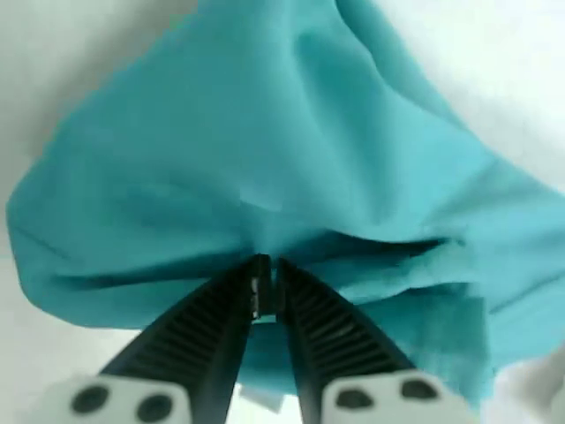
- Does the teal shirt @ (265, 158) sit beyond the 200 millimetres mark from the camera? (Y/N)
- N
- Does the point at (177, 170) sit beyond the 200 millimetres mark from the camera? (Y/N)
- N
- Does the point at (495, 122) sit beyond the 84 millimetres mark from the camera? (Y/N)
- Y
